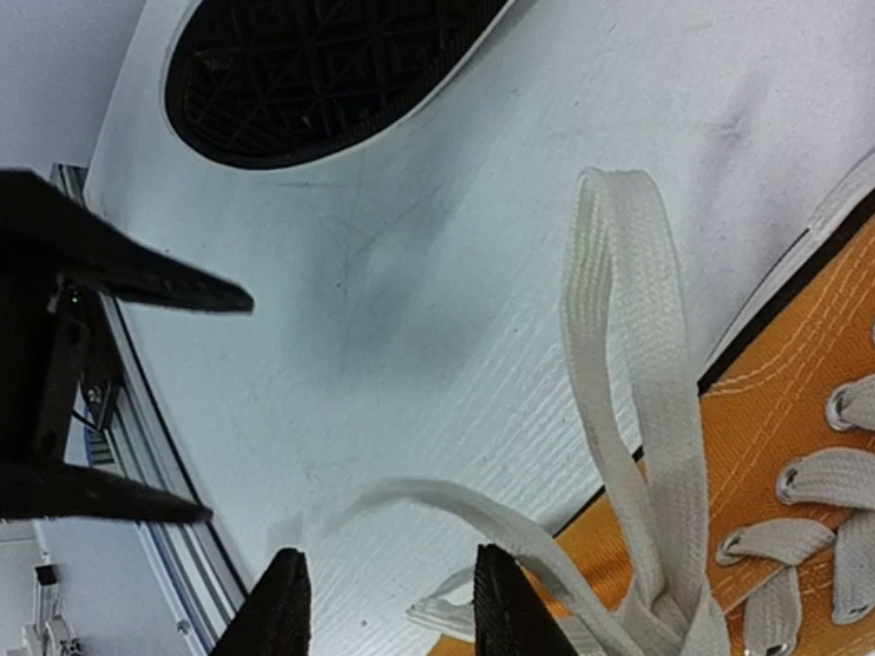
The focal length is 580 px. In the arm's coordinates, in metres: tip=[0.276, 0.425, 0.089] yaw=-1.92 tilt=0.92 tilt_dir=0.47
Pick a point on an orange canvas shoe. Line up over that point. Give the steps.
Orange canvas shoe: at (767, 544)
Going straight down, the gripper lands at: (609, 470)
Gap right in the image ≈ 0.056 m
Gap up in the image ≈ 0.001 m
Image right, in the arm's axes = (cos(yaw), sin(yaw)) = (cos(-1.92), sin(-1.92)) = (-0.342, -0.940)
Image up, in the arm's axes = (-sin(yaw), cos(yaw)) = (0.940, -0.342)
Move = gap right · image right + gap up · image up = 0.056 · (-0.342, -0.940) + 0.001 · (0.940, -0.342) = (-0.018, -0.053) m
Goal = tip + move = (0.276, 0.425) + (-0.018, -0.053) = (0.258, 0.372) m
Length of the move = √((-0.018)² + (-0.053)²) = 0.056 m
Lined up before the move (within 0.02 m)? 0.056 ≥ 0.02, so no
